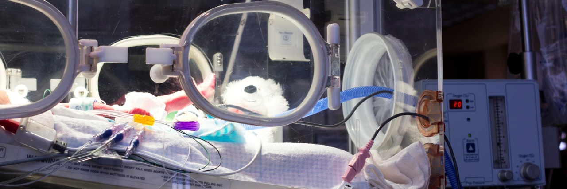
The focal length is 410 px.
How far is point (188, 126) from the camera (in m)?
0.790
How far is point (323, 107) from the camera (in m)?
0.853
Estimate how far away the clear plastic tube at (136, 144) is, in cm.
73.0
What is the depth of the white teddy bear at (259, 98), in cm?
81.6
